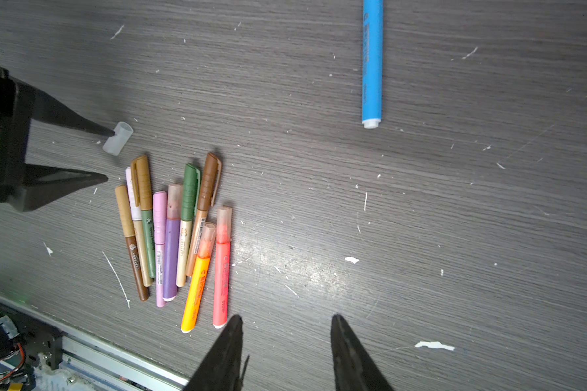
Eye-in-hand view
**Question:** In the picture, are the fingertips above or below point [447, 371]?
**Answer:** Above

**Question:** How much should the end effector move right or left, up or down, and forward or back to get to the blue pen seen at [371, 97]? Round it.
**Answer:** Right by 6 cm, up by 8 cm and forward by 14 cm

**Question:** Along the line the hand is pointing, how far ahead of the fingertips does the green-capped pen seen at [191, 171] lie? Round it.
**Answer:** Around 16 cm

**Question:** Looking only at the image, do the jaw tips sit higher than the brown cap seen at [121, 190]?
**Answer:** No

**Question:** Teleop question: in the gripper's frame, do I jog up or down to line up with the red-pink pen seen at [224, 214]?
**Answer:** Down

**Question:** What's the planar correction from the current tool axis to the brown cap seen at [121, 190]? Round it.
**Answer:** Left by 21 cm and down by 2 cm

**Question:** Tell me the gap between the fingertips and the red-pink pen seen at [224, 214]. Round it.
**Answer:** Around 16 cm

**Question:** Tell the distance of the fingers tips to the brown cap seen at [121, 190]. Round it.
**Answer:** Around 27 cm

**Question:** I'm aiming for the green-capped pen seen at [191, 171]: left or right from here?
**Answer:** Left

